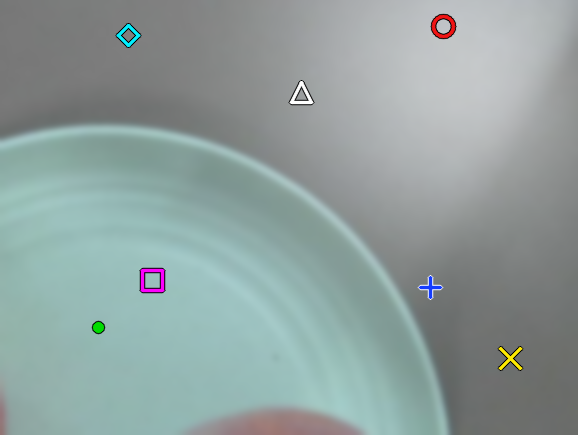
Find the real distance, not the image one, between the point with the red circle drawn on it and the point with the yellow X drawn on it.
Approximately 12.5 cm.
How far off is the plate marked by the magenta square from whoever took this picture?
Approximately 26.7 cm.
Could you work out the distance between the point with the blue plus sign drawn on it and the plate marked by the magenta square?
Approximately 10.1 cm.
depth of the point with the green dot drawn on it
Approximately 26.4 cm.
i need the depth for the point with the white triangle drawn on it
Approximately 28.7 cm.
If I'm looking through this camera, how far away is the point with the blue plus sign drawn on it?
Approximately 28.0 cm.
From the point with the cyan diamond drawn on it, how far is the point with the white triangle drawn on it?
Approximately 7.0 cm.
